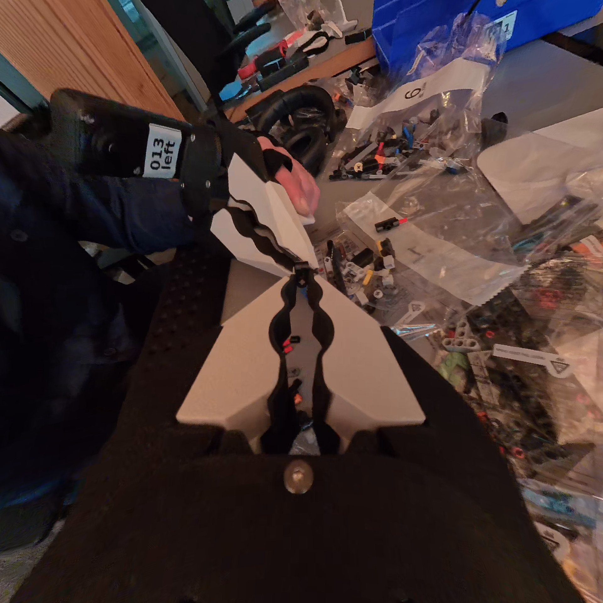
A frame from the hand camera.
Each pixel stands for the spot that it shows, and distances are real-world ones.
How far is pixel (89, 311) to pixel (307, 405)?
319 millimeters.
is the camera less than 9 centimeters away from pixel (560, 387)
No.
